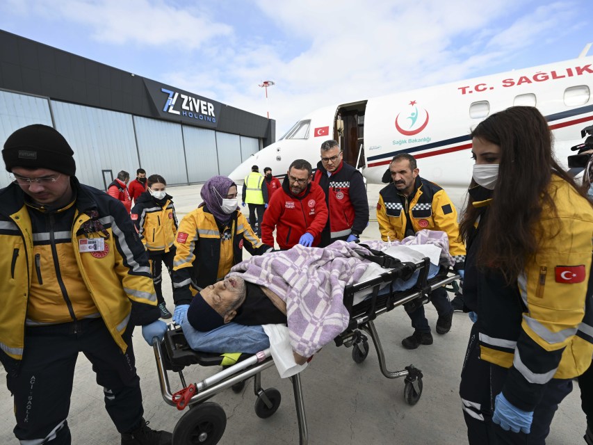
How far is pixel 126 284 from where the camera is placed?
61.7 inches

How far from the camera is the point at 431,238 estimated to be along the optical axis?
2364 millimetres

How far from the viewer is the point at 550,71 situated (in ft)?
19.8

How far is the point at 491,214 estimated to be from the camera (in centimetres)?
111

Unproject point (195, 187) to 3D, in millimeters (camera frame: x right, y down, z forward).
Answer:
(-7716, -2676, 21012)

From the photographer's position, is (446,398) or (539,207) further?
(446,398)

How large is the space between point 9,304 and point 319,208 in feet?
8.43

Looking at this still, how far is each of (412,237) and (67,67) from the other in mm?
19721

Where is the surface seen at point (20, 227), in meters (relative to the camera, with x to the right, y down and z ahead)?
(-1.26, 0.02, 1.24)

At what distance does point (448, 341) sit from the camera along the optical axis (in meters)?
2.78

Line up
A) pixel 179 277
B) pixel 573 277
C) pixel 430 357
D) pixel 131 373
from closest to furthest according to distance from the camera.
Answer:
pixel 573 277 < pixel 131 373 < pixel 179 277 < pixel 430 357

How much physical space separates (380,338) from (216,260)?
6.00 feet

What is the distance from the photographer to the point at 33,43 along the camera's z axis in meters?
13.0

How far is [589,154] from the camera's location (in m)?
2.16

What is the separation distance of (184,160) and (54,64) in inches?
369

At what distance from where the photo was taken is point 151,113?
756 inches

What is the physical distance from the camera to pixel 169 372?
2.46 m

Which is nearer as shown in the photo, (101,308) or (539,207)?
(539,207)

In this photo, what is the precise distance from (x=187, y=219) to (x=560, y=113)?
753 centimetres

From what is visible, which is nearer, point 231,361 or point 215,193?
point 231,361

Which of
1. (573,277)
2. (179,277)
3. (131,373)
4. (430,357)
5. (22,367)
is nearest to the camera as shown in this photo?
(573,277)

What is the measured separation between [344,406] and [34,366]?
6.26ft

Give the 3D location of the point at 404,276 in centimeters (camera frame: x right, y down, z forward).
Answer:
(74, 37, 193)
